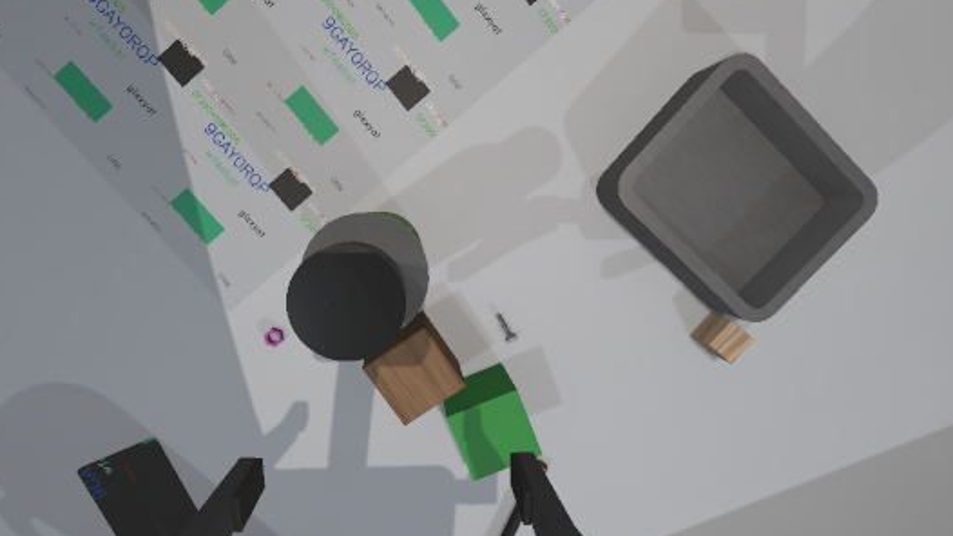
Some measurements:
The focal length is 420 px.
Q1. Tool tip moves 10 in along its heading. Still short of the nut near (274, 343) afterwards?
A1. no

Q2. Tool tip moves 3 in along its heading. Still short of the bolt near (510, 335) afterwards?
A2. yes

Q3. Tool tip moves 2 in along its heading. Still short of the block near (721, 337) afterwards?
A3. yes

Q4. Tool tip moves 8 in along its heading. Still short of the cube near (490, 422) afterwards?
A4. no

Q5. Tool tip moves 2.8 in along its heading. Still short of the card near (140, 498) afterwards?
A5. yes

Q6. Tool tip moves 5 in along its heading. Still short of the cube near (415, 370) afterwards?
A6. no

